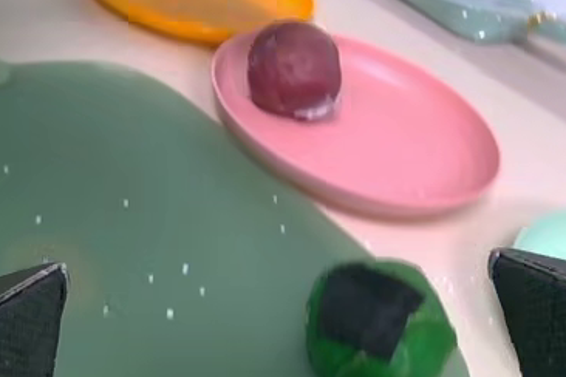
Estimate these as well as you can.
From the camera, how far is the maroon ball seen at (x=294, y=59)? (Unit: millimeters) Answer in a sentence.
In camera coordinates, the maroon ball seen at (x=294, y=59) has a depth of 368 mm.
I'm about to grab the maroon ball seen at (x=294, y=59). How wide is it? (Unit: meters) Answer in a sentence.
Measured across, the maroon ball seen at (x=294, y=59) comes to 0.057 m.
